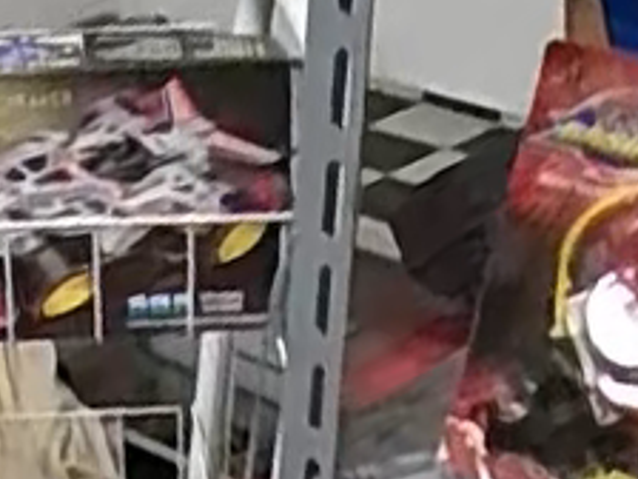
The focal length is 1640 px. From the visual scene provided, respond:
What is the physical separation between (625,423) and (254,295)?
0.19 meters

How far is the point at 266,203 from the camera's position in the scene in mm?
805

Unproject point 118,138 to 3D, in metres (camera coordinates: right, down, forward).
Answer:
(-0.098, -0.050, 0.797)

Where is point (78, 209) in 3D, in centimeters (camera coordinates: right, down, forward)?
(-11.9, -1.5, 80.9)

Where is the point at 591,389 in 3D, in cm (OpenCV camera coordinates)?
(12.0, 6.7, 75.8)

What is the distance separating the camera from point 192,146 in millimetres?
801

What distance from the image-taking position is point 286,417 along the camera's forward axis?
0.79 meters

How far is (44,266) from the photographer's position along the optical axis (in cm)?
81.1

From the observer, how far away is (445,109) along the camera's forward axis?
2.46 m

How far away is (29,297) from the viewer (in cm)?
81.0

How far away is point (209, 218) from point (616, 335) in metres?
0.20

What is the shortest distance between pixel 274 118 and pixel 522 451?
0.644 ft

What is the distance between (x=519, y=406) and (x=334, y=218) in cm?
12.8

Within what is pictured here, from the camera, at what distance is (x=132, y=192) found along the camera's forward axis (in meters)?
0.81

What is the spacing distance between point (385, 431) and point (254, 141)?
0.541 feet

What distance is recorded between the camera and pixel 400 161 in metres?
2.17

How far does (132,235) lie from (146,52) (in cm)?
9.1

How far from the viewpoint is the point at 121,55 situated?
2.623ft
